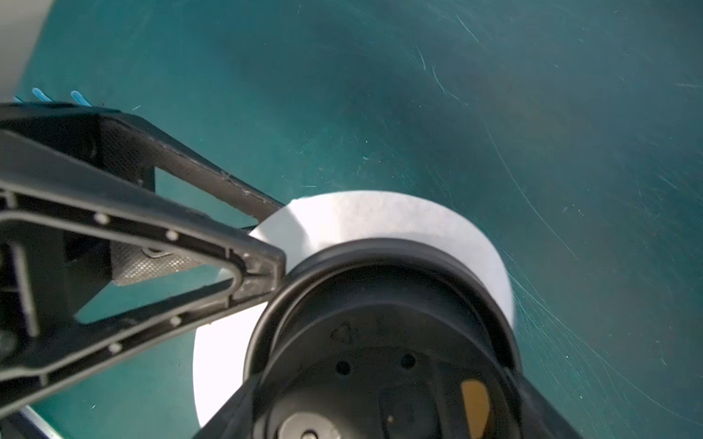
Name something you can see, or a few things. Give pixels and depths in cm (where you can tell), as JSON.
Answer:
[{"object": "black round lid", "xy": [384, 334]}, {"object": "leak-proof paper", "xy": [364, 217], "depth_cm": 10.8}]

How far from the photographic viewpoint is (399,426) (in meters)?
0.08

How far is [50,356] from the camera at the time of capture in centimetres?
9.2

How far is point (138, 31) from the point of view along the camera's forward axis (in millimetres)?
310

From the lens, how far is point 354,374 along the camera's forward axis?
3.28 inches

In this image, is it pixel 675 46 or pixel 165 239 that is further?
pixel 675 46

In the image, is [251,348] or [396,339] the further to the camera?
[251,348]

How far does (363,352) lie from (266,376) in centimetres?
2.7

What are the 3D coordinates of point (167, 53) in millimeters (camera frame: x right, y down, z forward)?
(-168, -142, 305)

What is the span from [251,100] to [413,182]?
0.16 m

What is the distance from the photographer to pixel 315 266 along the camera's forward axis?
0.10 m

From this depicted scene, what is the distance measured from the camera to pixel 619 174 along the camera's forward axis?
9.83 inches

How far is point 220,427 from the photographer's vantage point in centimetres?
7.6

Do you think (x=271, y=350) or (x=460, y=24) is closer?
(x=271, y=350)

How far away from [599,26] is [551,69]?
5.2cm

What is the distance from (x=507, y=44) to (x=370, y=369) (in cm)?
28.5

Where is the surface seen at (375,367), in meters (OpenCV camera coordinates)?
(0.007, 0.037, 0.083)

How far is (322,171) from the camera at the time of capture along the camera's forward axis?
0.935 ft
